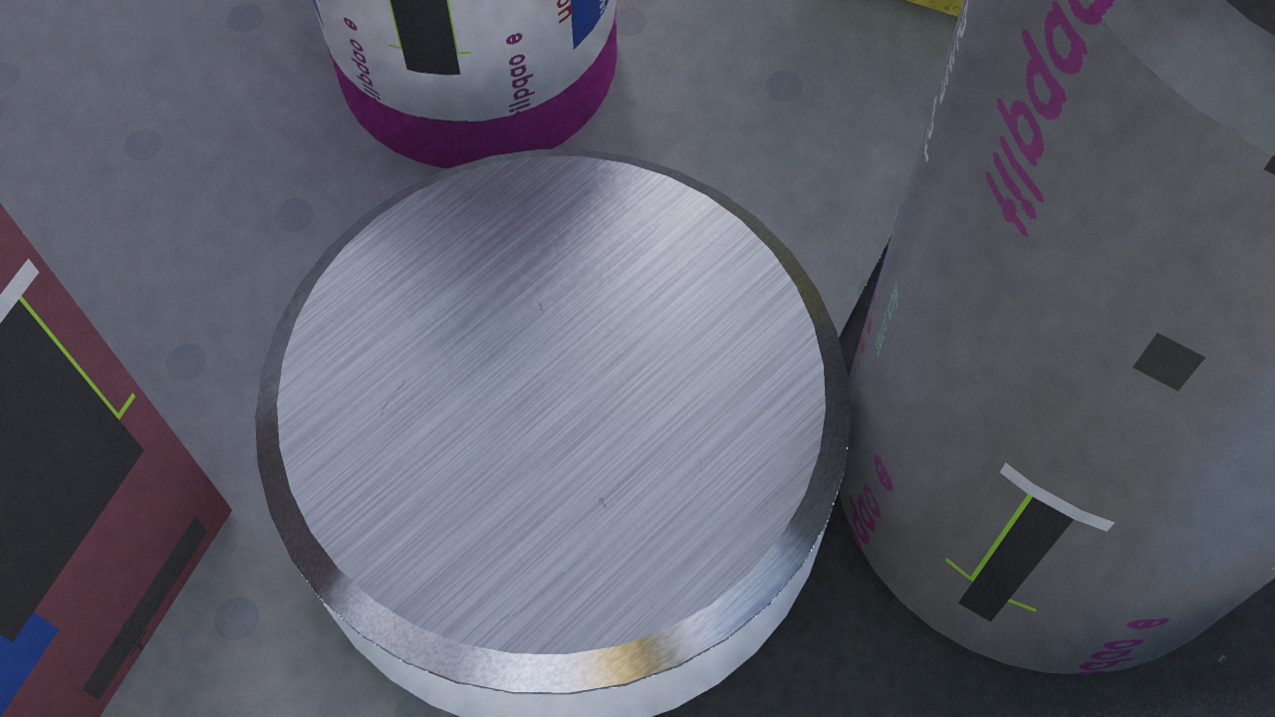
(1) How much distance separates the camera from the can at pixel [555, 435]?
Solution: Roughly 7.8 inches
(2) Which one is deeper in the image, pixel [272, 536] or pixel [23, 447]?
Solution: Pixel [272, 536]
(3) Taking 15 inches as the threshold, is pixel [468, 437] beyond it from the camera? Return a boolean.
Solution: False
